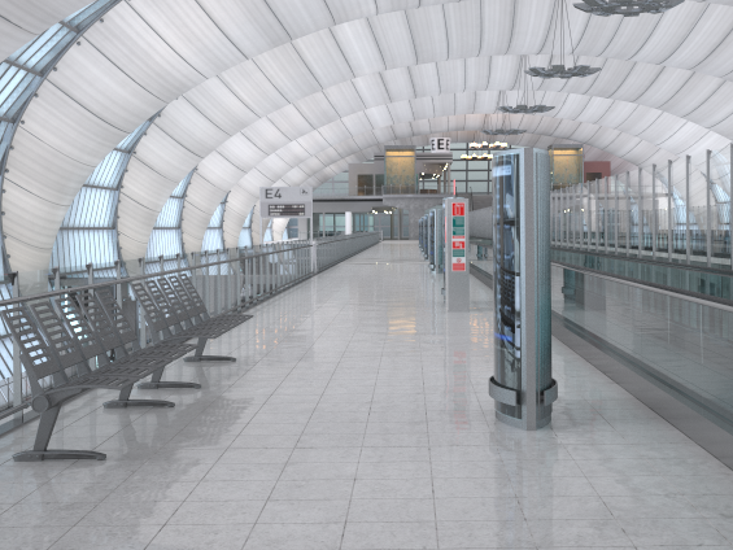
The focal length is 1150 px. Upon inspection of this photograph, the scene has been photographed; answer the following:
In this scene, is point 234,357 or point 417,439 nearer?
point 417,439

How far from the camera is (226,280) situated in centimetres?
1792

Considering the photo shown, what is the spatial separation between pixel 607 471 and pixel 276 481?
181 centimetres

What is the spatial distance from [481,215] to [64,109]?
1917cm

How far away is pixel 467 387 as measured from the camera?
385 inches

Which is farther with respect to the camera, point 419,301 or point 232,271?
point 419,301

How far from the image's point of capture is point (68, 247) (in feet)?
190

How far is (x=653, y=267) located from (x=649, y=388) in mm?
6390

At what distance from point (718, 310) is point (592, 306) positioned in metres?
4.86

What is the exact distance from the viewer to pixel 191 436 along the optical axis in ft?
25.2

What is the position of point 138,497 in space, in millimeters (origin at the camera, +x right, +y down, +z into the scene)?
(-1153, 1124, 5971)

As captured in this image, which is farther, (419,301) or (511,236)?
(419,301)

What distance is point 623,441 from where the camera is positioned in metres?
7.21

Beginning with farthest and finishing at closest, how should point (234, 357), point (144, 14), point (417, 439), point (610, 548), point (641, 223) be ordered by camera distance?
point (144, 14), point (641, 223), point (234, 357), point (417, 439), point (610, 548)

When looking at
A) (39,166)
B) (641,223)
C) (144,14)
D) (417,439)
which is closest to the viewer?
(417,439)

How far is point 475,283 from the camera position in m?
27.6

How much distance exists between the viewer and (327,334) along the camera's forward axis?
1486 cm

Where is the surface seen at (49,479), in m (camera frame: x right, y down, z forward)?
(-1.72, 1.11, 6.45)

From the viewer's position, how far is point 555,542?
4.96 metres

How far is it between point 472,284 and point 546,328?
19.2 m

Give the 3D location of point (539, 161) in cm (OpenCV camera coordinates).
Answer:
(116, -76, 765)

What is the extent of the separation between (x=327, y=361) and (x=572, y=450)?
5.15 meters

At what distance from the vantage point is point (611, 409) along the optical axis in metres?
8.48
